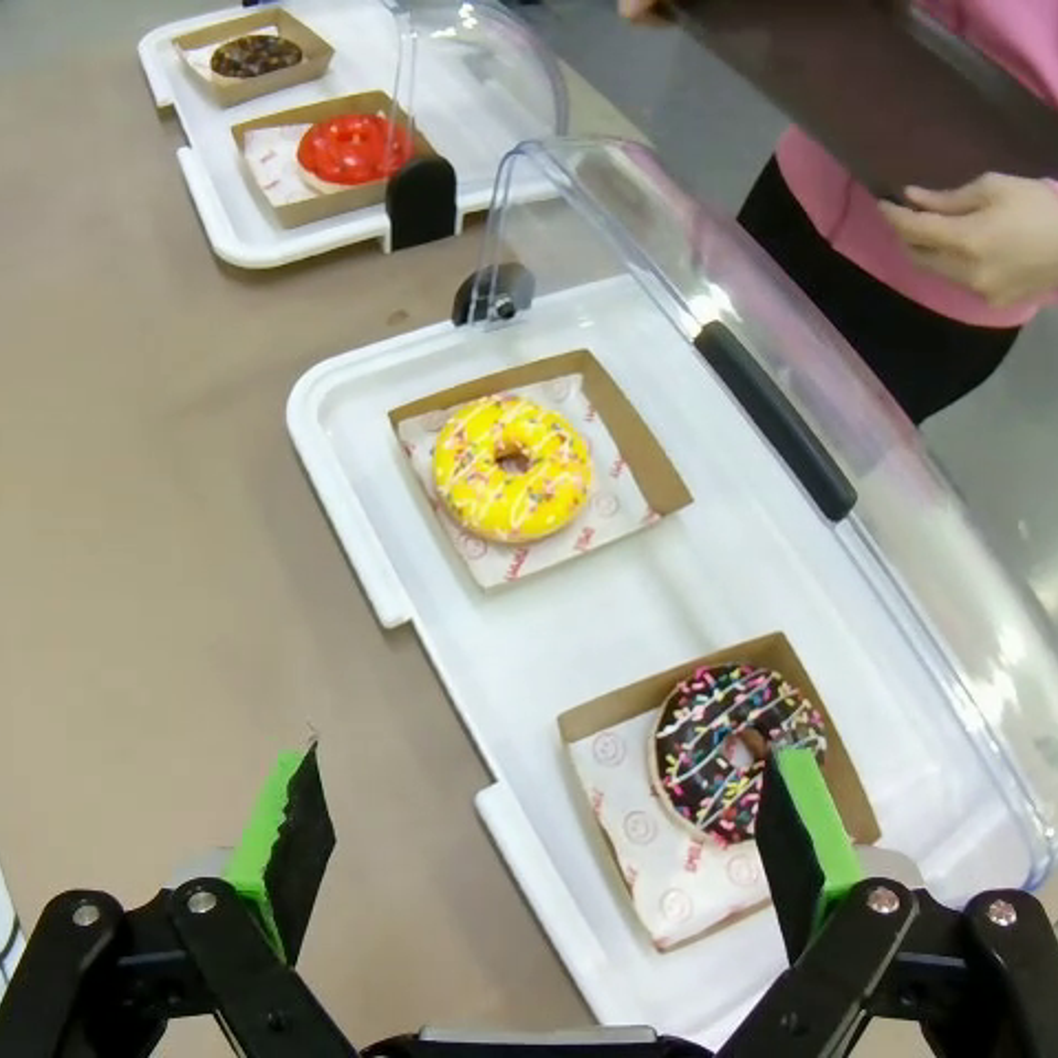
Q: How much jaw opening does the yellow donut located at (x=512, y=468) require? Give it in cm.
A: 9.1cm
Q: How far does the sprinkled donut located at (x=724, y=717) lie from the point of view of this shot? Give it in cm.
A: 39.4cm
